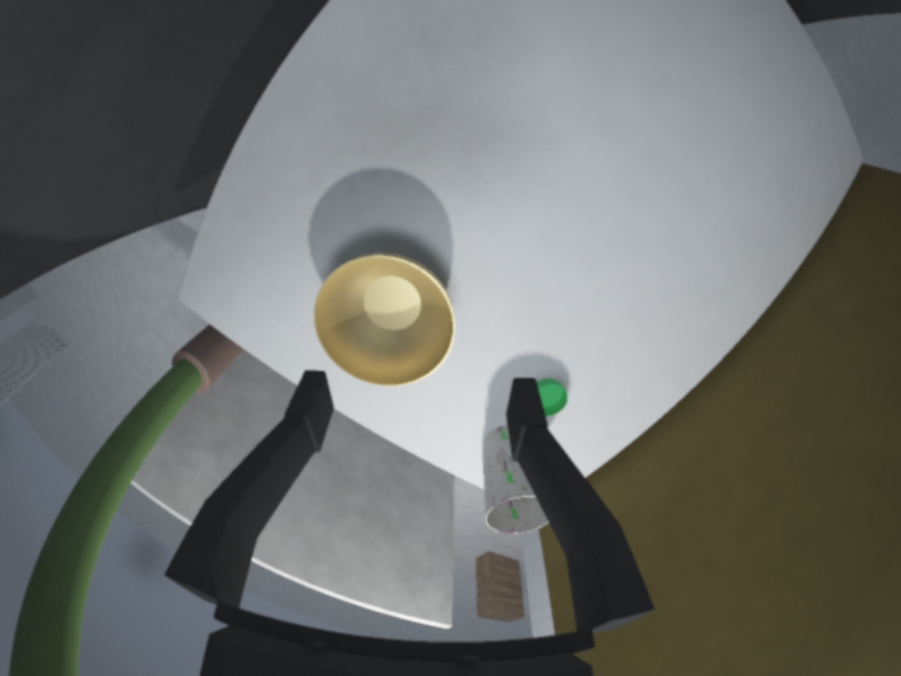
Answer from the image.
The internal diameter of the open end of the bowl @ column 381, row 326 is 162 mm.
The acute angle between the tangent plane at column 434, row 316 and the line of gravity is 49°.
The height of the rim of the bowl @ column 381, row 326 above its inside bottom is 68 mm.
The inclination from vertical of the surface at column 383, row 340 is 54°.
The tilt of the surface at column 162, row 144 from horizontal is 90°.
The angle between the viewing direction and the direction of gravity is 28°.
